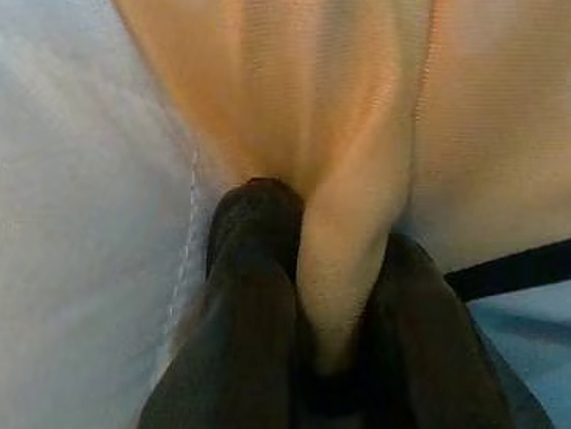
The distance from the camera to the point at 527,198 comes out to ninety millimetres.
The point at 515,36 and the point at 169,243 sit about fifty-five millimetres from each other.
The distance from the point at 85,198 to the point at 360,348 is forty-one millimetres.
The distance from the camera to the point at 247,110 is eighty-seven millimetres.
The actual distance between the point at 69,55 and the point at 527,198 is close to sixty-five millimetres.
